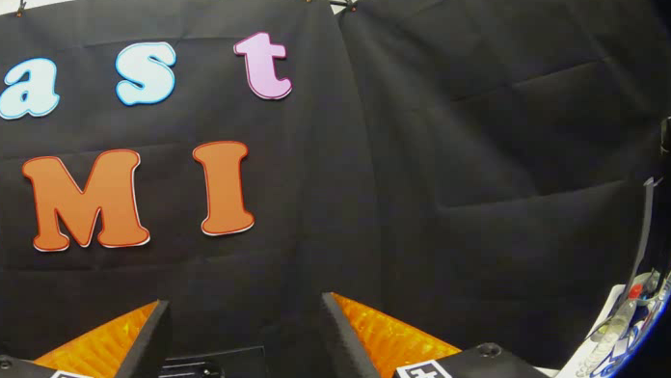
Hey, which is nearer the camera, the surface at (340, 176) or the surface at (194, 134)?
(A) the surface at (340, 176)
(B) the surface at (194, 134)
Answer:
B
What's the distance from my viewpoint to the surface at (390, 191)?
(A) 2.39 meters
(B) 0.52 meters
(C) 1.12 meters
Answer:
C
Is the surface at (348, 80) out past 2 meters from the camera?
(A) Yes
(B) No
Answer:
B
